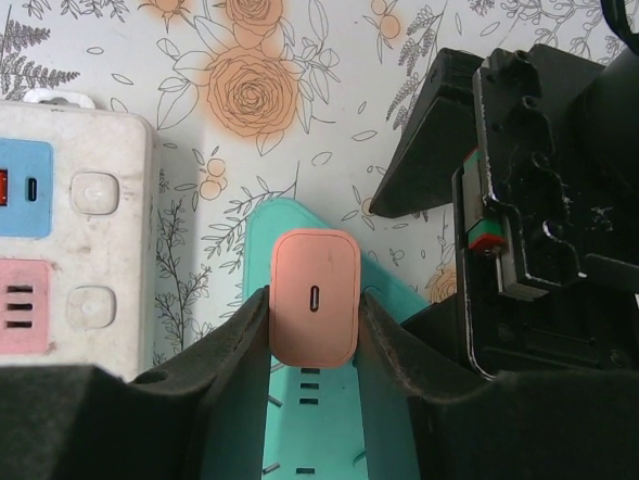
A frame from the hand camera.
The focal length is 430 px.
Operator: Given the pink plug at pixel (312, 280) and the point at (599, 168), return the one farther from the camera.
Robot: the pink plug at pixel (312, 280)
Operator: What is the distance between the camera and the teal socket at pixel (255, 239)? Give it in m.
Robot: about 0.173 m
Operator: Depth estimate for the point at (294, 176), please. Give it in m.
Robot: about 0.204 m
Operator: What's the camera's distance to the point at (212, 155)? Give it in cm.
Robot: about 19.4 cm
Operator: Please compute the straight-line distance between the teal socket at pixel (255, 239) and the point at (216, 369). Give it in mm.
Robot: about 97 mm
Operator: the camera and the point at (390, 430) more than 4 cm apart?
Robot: yes
